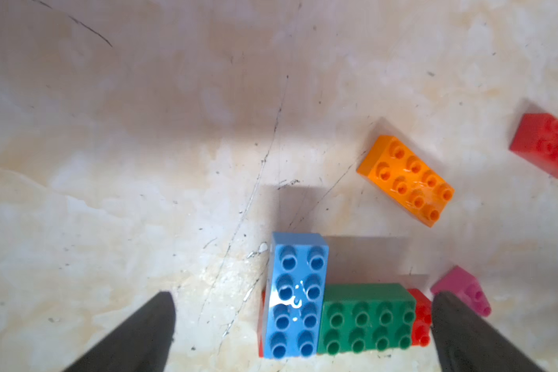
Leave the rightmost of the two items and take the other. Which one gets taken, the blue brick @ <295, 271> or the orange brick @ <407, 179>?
the blue brick
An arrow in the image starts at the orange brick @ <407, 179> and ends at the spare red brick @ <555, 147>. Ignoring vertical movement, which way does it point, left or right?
right
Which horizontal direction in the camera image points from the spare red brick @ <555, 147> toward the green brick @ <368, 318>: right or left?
left
